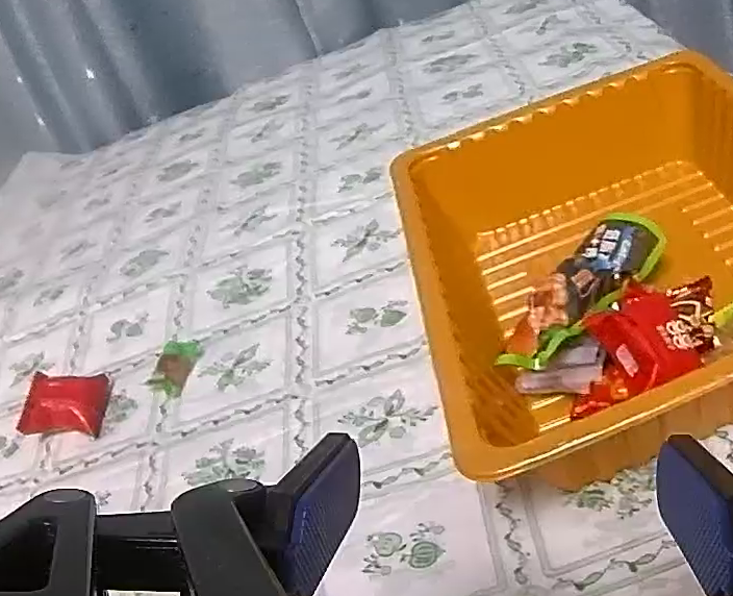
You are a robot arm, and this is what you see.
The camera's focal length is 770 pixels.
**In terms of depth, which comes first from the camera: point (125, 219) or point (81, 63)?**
Point (125, 219).

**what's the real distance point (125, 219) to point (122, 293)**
Approximately 142 millimetres.

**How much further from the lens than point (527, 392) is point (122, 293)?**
Approximately 269 millimetres.

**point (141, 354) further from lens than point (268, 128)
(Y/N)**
N.

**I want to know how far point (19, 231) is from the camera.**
Approximately 854 millimetres.

